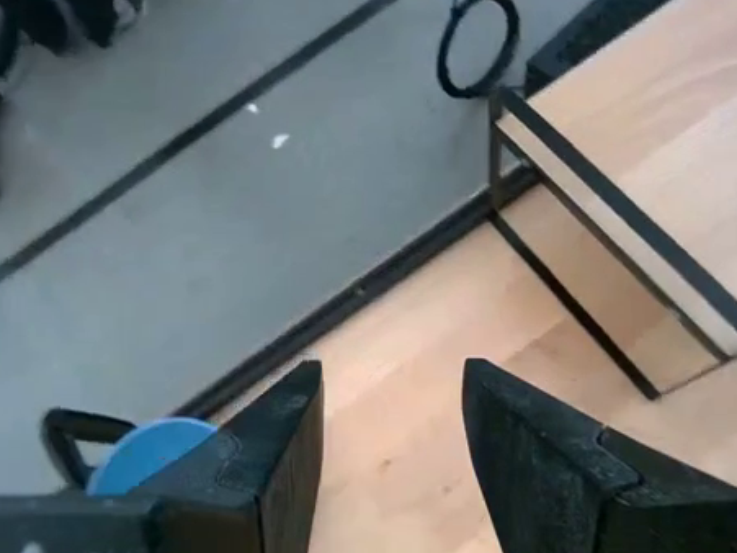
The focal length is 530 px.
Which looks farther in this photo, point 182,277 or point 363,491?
point 182,277

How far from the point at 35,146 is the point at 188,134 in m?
0.607

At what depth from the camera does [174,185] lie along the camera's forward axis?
164.2cm

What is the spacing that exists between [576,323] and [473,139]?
3.657 feet

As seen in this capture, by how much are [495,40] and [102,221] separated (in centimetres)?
130.8

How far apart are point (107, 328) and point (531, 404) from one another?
5.412 feet

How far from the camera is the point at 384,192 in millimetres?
1482

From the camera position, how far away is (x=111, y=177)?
5.593ft

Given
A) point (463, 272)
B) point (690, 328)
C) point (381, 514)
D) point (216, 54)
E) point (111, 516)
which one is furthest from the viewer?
point (216, 54)

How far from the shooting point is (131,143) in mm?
1734

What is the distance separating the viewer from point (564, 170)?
1.028ft

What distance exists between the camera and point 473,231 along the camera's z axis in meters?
0.498

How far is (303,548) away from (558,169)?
0.942 feet

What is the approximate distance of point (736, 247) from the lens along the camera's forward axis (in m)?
0.303

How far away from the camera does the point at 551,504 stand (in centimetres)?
6.9

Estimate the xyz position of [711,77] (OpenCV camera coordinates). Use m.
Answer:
(0.217, -0.125, 0.341)

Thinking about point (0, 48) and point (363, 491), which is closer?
point (363, 491)

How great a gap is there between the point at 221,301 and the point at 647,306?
1.213m

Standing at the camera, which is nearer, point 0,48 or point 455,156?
point 455,156

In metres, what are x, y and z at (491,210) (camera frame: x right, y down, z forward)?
(0.113, -0.061, 0.494)

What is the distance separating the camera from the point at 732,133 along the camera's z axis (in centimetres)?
32.7

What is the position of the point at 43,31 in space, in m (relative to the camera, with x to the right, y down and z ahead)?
(-1.196, -0.898, 1.911)

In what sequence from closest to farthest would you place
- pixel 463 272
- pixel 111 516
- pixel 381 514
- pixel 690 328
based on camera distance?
pixel 111 516 < pixel 690 328 < pixel 381 514 < pixel 463 272
